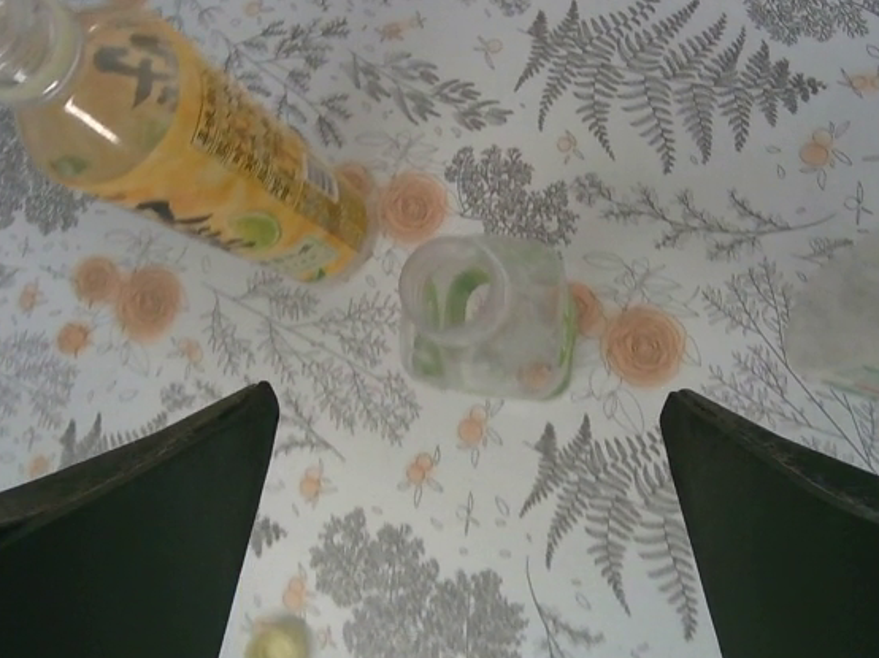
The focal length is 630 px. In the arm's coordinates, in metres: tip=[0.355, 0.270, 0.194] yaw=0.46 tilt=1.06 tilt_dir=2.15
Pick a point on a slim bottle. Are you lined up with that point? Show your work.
Slim bottle: pixel (127, 118)
Spot straight below the gripper: (544, 417)
Offset right in the image ≈ -0.104 m
Offset up in the image ≈ 0.084 m
Image right, in the arm's axes = (cos(yaw), sin(yaw)) = (cos(0.46), sin(0.46)) = (0.896, 0.444)
Image up, in the arm's axes = (-sin(yaw), cos(yaw)) = (-0.444, 0.896)
Move = offset right * image right + offset up * image up = -0.104 * (0.896, 0.444) + 0.084 * (-0.444, 0.896) = (-0.130, 0.029) m
New position = tip + move = (0.355, 0.270) + (-0.130, 0.029) = (0.225, 0.299) m
Distance to move = sqrt((-0.130)^2 + 0.029^2) = 0.133 m
Lined up (within 0.02 m)? 0.133 >= 0.02, so no
